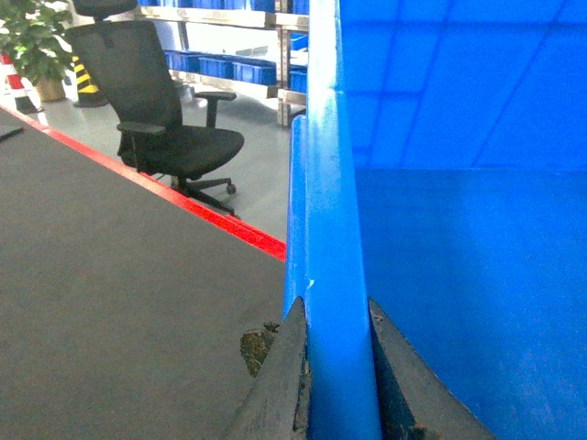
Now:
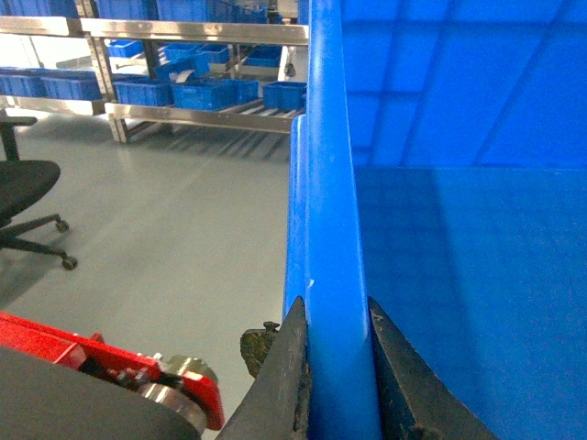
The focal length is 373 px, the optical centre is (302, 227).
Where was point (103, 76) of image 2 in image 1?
[282, 65]
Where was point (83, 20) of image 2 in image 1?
[278, 15]
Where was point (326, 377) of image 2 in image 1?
on the gripper
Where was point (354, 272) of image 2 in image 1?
moved
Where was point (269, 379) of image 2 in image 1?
on the gripper
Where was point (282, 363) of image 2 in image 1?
on the gripper
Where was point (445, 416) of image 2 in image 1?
on the gripper
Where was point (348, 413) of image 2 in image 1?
on the gripper
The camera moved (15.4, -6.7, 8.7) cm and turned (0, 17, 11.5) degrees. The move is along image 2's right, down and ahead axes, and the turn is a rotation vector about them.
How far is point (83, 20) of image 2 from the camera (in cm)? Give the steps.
Match in image 1: (278, 15)
Lens distortion: small
Without the rotation = (278, 15) rotated by (0, -17, -11.5) degrees = (115, 18)
Shift in x = 115 - 83 = 32 px
Pixels from centre = 115 - 302 = -187 px
Depth = (focal length * move right - pixels from centre * move ahead) / shift = (373 * 15.4 - (-187) * 8.7) / 32 = (5744.2 - (-1626.9)) / 32 = 7371.1 / 32 = 230.3 cm
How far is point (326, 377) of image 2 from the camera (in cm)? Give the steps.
Match in image 1: it moves with the camera, so can't triangulate
Depth ≈ 7.8 cm
